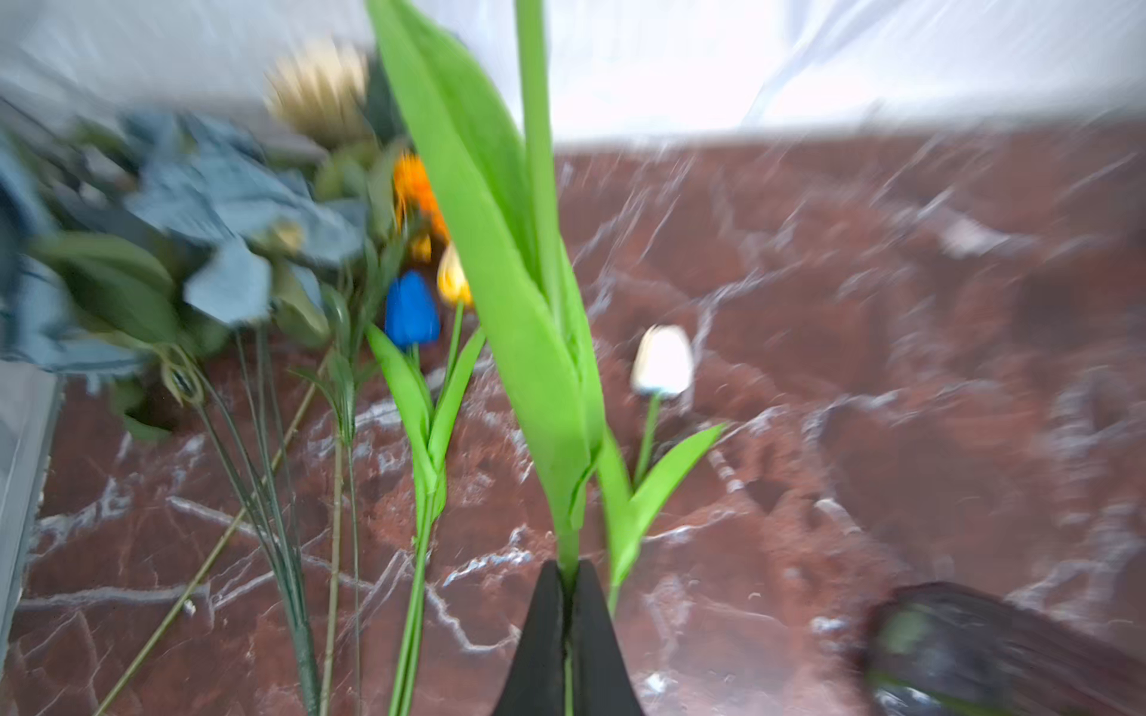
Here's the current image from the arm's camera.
Q: If the photo were rotated 90 degrees counterclockwise, would the tulip stem at 654,404 appear below or above the blue tulip at 412,311?
A: above
Q: Scanning the image left to right, which of the blue tulip at 412,311 or the tulip stem at 654,404 would the arm reach last?
A: the tulip stem
